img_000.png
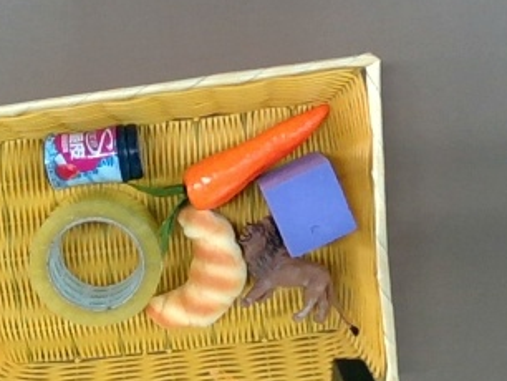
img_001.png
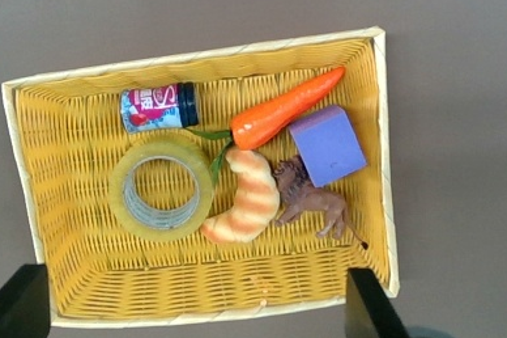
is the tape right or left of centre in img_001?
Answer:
Left.
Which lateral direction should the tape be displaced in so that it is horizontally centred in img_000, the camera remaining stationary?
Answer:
Right.
